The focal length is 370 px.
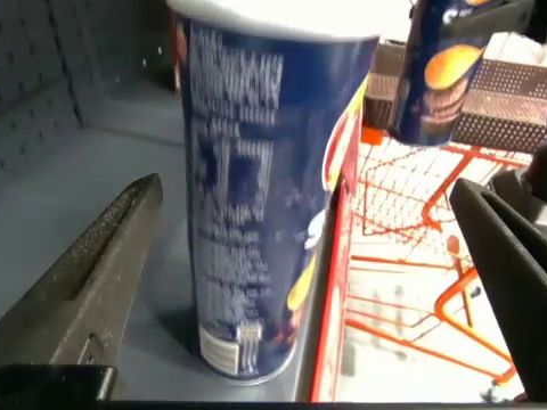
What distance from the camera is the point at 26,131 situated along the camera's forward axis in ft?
1.156

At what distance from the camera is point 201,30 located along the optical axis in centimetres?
10.2

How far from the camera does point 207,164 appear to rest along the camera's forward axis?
0.130 m

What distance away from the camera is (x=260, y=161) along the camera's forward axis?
12.2 centimetres

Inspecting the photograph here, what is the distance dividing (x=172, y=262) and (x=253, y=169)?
0.196 metres

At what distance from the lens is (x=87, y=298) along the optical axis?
0.079 m

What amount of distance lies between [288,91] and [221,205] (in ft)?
0.166

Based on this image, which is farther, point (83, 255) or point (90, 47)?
point (90, 47)

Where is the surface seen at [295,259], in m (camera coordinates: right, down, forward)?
(0.009, 0.023, 0.160)

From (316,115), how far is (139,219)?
6.1 centimetres

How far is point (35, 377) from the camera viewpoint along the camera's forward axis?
6.4 cm

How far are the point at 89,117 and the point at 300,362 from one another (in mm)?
365

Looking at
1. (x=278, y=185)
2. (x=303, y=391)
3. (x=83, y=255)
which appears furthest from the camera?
(x=303, y=391)

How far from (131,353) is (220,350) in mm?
73

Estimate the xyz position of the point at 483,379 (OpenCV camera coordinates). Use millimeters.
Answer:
(766, 638, 1333)

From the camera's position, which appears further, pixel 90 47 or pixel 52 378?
pixel 90 47

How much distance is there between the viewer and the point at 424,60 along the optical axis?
34.3 centimetres

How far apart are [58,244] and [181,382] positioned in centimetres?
15.4

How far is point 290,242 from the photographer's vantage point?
0.150m

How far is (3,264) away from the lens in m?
0.274

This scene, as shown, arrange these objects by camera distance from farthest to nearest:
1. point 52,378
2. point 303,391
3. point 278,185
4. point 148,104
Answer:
point 148,104 > point 303,391 > point 278,185 > point 52,378

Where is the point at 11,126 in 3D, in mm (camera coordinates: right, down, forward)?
(-237, -71, 337)

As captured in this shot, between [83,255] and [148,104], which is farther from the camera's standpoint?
[148,104]
